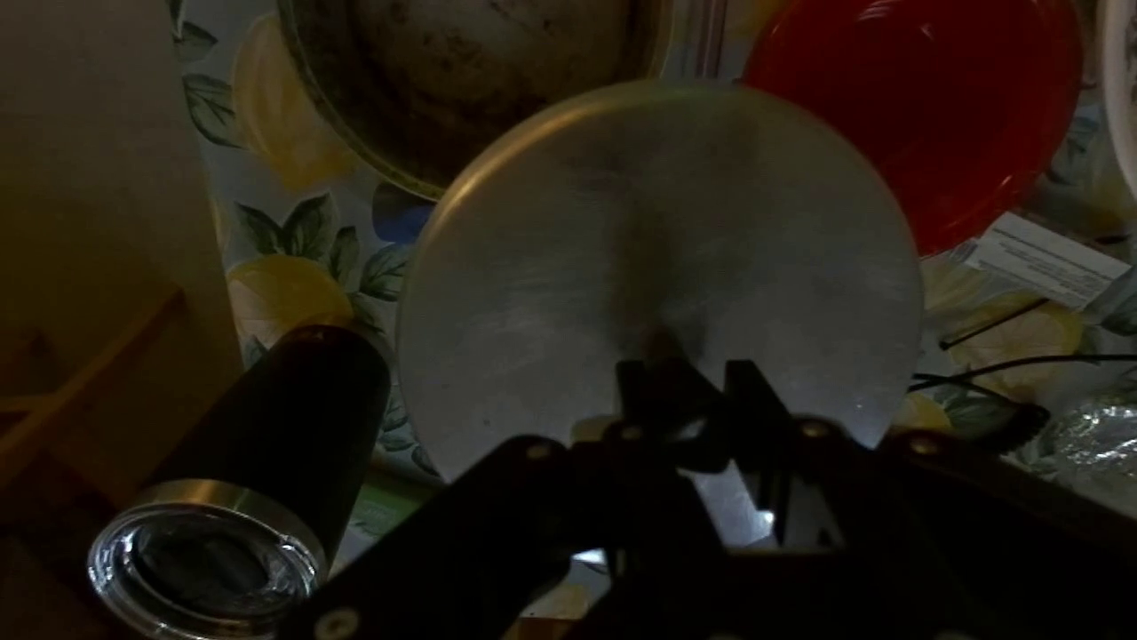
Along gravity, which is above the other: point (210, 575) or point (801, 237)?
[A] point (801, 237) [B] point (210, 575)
A

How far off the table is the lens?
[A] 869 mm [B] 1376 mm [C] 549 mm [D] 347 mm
D

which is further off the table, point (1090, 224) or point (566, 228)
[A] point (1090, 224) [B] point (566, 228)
B

